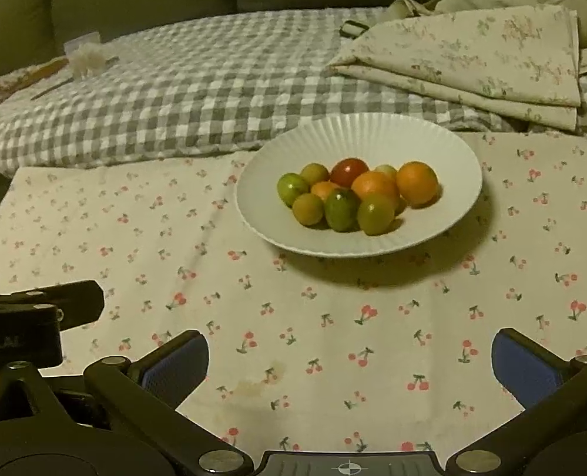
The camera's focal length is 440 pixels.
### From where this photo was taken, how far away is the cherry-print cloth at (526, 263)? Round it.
30 centimetres.

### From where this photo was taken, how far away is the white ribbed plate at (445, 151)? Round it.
38 centimetres.

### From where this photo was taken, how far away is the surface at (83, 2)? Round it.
97 centimetres.

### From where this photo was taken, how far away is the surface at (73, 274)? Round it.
41 centimetres.

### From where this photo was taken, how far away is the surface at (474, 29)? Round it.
53 centimetres.

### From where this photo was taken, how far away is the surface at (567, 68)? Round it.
42 centimetres.

